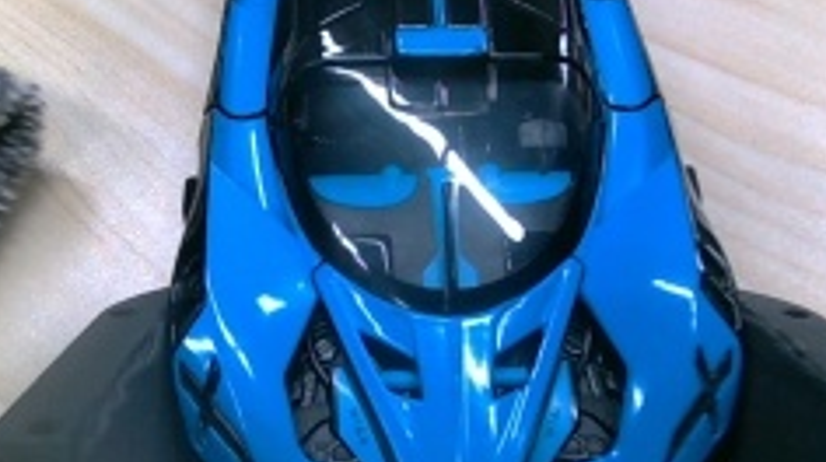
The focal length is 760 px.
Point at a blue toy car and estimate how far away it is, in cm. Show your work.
Position in the image: (456, 365)
Edge pixels: (180, 252), (719, 252)
Size in the image = 719 − 180 = 539 px
Actual size ≈ 5.8 cm
Distance from the camera = focal length × actual size / size in the image = 760 × 5.8 / 539 = 8.2 cm
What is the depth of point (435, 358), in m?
0.08
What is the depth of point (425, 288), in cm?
7.9
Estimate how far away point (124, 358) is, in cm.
7.5
